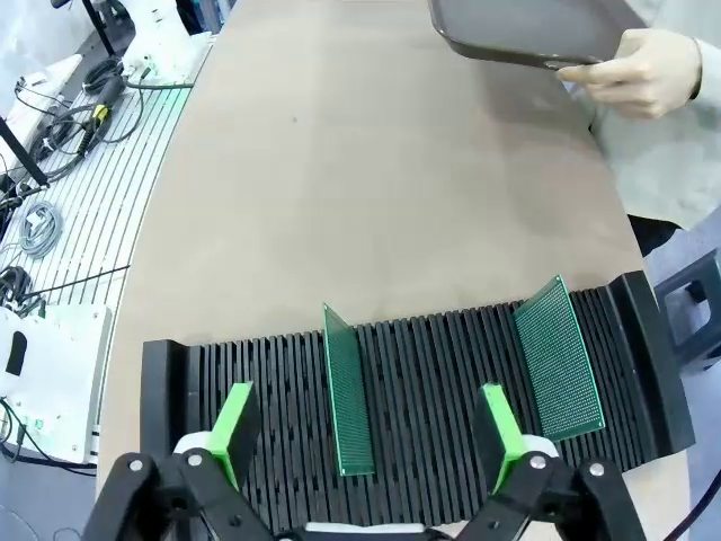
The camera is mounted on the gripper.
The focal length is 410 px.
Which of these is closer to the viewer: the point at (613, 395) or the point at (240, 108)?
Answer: The point at (613, 395)
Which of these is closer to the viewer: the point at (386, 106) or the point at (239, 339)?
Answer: The point at (239, 339)
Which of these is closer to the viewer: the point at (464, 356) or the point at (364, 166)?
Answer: The point at (464, 356)
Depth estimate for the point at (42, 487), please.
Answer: ~1105 mm
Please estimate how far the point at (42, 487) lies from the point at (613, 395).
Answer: ~1870 mm
